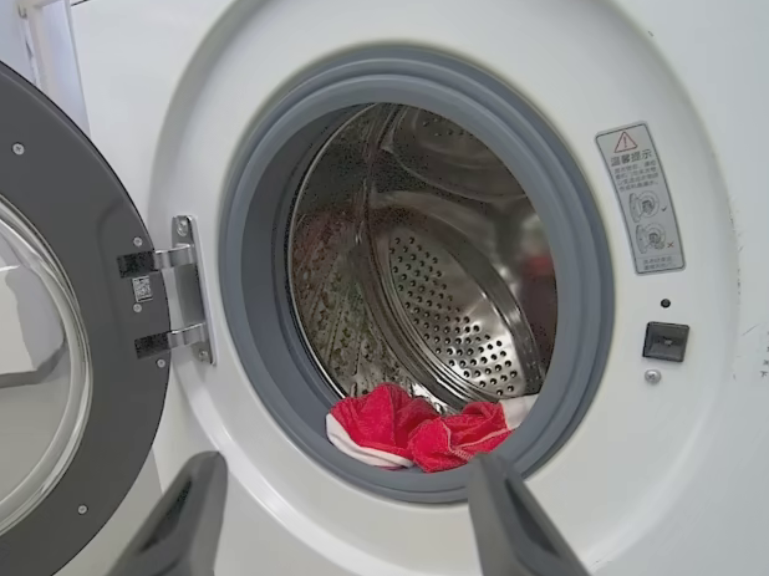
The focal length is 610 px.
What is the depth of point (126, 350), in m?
0.519
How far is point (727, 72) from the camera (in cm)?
27.1
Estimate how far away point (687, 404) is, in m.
0.343
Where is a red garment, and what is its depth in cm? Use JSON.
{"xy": [458, 436], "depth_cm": 48.7}
